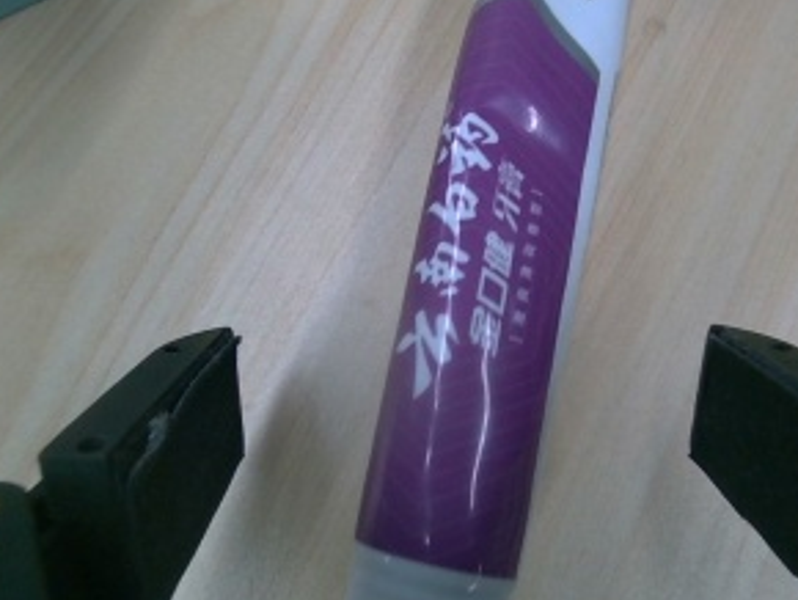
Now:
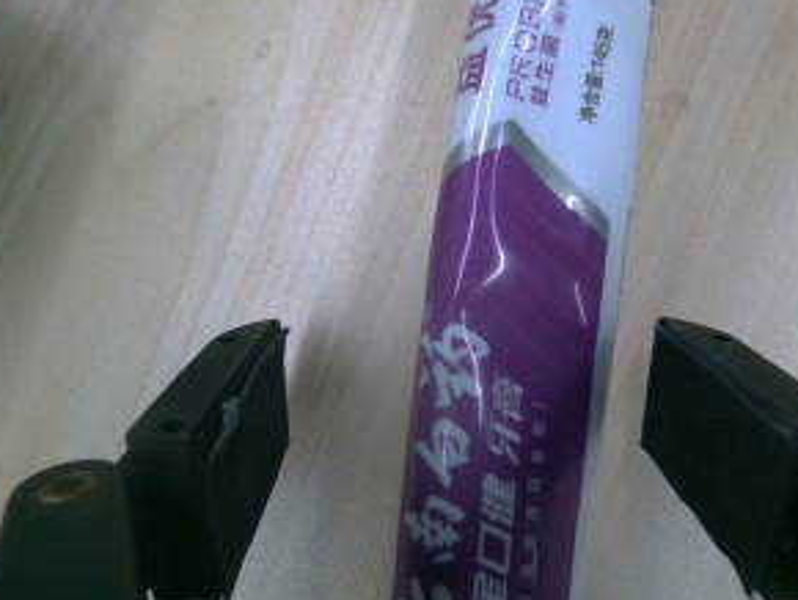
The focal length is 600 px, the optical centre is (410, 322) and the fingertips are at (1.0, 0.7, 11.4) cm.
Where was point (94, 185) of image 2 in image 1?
[169, 30]
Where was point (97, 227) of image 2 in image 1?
[165, 62]
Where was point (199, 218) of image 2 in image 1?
[254, 66]
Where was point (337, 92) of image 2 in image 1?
out of view
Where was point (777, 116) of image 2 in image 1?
[736, 44]
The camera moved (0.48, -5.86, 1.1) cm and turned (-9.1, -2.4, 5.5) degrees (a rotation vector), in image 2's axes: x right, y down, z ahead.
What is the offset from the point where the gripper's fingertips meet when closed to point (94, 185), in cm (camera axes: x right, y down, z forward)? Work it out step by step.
In image 1: (169, 30)
Lens distortion: small
Corrected for the turn = (169, 30) rotated by (9.1, 2.4, -5.5) degrees = (143, -66)
Shift in y = -66 - 185 = -251 px
Pixels from centre = -66 - 322 = -388 px
Depth = (focal length · move down - pixels from centre · move ahead) / shift = (600 · (-5.86) - (-388) · 1.1) / (-251) = (-3516 - (-426.8)) / (-251) = -3089.2 / (-251) = 12.3 cm
Right of the camera = (x - centre x) · depth / focal length = (94 - 410) · 12.3 / 600 = -6.5 cm
Down from the camera = (y - centre y) · depth / focal length = (185 - 322) · 12.3 / 600 = -2.8 cm
From the fingertips = (right, down, depth) - fingertips = (-6.5, -2.8, 12.3) - (1.0, 0.7, 11.4) = (-7.5, -3.5, 0.9) cm
Is that point where the fingertips would close? no
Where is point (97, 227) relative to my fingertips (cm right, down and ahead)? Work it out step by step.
In image 1: (165, 62)
Lens distortion: small
Corrected for the turn = (165, 62) rotated by (9.1, 2.4, -5.5) degrees = (145, -28)
Shift in y = -28 - 227 = -255 px
Pixels from centre = -28 - 322 = -350 px
Depth = (focal length · move down - pixels from centre · move ahead) / shift = (600 · (-5.86) - (-350) · 1.1) / (-255) = (-3516 - (-385)) / (-255) = -3131 / (-255) = 12.3 cm
Right of the camera = (x - centre x) · depth / focal length = (97 - 410) · 12.3 / 600 = -6.4 cm
Down from the camera = (y - centre y) · depth / focal length = (227 - 322) · 12.3 / 600 = -1.9 cm
From the fingertips = (right, down, depth) - fingertips = (-6.4, -1.9, 12.3) - (1.0, 0.7, 11.4) = (-7.4, -2.6, 0.9) cm
Is that point where the fingertips would close? no
